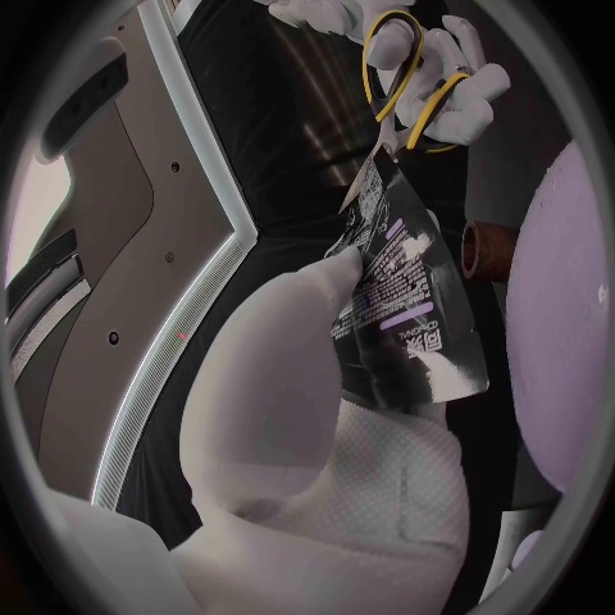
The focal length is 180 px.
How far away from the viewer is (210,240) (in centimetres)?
115.6

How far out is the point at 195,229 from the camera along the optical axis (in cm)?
103.9

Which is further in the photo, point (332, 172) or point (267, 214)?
point (267, 214)

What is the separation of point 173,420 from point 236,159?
1444mm

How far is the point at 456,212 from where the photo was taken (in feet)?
2.417

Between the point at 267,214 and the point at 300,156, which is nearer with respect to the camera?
the point at 300,156

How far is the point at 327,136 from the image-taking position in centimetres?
80.1

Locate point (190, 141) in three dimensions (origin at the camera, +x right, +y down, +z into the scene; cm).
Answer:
(-82.8, -93.3, 82.6)

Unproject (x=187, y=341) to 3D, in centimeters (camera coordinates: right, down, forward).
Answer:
(-88.1, 19.3, 107.2)

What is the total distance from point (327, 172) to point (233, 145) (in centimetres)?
68.2

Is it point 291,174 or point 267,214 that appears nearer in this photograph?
point 291,174

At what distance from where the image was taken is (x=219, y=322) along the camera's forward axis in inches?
42.64

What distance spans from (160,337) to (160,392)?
12.34 inches

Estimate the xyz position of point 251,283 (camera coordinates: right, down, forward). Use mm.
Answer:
(-408, -140, 1191)

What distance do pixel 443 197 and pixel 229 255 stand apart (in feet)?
5.121

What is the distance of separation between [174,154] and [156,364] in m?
1.141

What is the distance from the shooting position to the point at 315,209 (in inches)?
46.41

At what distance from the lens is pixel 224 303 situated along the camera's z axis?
1.186 meters

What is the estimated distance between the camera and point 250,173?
3.562ft

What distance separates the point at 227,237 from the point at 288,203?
1.776ft

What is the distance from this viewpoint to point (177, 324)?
100.6 cm
